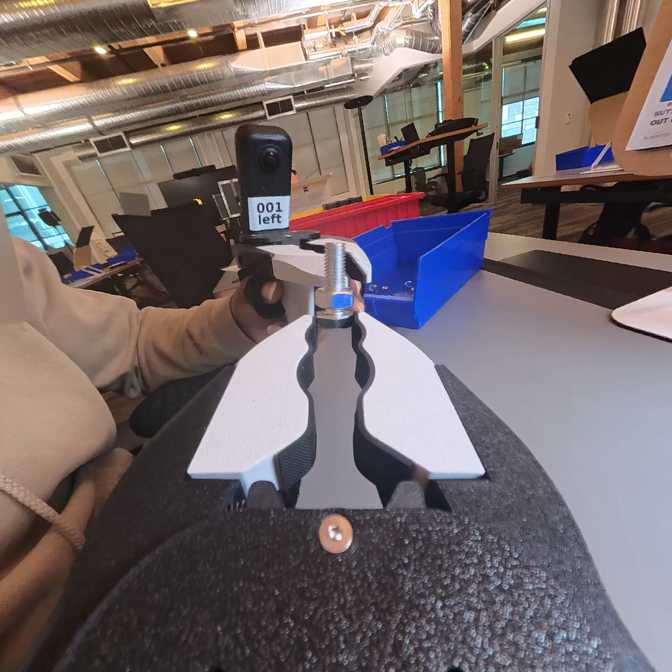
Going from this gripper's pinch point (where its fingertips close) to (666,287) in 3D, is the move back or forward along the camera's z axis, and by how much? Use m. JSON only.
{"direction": "forward", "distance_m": 0.205}

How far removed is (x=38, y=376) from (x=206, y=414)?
269 millimetres

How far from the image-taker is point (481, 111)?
4.942 m

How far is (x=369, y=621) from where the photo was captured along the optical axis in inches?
1.59

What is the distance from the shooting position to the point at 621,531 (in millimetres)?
154

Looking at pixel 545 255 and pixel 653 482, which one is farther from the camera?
pixel 545 255

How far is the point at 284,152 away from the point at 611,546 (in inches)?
13.17

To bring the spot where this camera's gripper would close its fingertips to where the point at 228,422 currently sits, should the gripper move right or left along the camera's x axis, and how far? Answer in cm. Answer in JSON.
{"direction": "left", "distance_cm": 2.8}

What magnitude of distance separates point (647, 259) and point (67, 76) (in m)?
6.324

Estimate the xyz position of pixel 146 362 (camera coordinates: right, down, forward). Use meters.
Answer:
(-0.249, 0.035, 0.370)

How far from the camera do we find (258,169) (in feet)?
0.761

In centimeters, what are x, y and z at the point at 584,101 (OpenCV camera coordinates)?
(338.1, -319.1, 383.3)

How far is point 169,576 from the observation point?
45 mm

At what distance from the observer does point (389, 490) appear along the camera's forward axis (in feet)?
0.238

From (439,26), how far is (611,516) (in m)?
6.360

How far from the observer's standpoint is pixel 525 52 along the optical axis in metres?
4.133

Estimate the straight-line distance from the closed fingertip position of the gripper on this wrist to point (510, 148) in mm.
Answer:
6554

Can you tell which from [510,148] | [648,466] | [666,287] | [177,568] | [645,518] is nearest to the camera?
[177,568]

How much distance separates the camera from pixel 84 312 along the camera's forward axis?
1.061ft

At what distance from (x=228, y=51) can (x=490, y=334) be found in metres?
6.329

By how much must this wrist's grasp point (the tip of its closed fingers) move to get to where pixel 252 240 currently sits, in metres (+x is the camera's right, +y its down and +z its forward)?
(-0.067, -0.068, 0.082)

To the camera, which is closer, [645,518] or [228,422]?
[228,422]

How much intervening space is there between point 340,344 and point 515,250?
45.8cm

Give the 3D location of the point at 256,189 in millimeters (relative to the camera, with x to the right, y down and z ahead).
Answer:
(-68, -125, 241)

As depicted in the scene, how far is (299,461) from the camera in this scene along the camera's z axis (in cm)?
7.1

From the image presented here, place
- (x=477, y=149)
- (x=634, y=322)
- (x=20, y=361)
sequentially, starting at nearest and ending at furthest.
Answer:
(x=20, y=361)
(x=634, y=322)
(x=477, y=149)

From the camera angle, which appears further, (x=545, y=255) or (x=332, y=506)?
(x=545, y=255)
